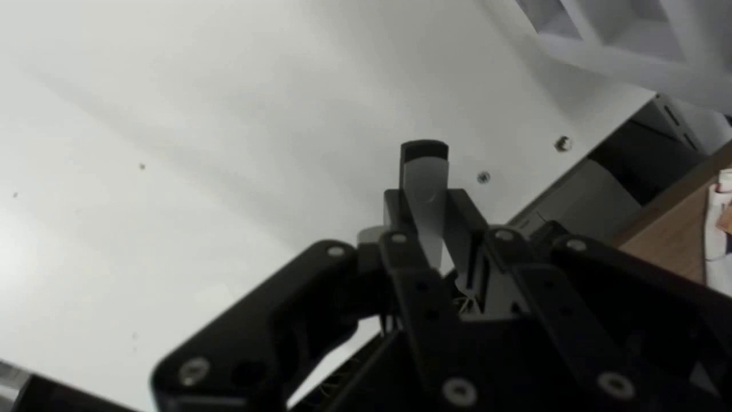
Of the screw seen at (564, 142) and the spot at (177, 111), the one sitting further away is the screw seen at (564, 142).
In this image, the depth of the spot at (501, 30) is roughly 8.3 in.
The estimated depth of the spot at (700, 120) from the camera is 27.9 in.
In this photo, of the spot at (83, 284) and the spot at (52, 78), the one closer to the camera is the spot at (52, 78).
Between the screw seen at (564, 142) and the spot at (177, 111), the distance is 8.4 in.
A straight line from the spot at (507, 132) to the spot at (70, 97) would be 8.9 in long.
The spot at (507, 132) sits 9.4 in from the camera.
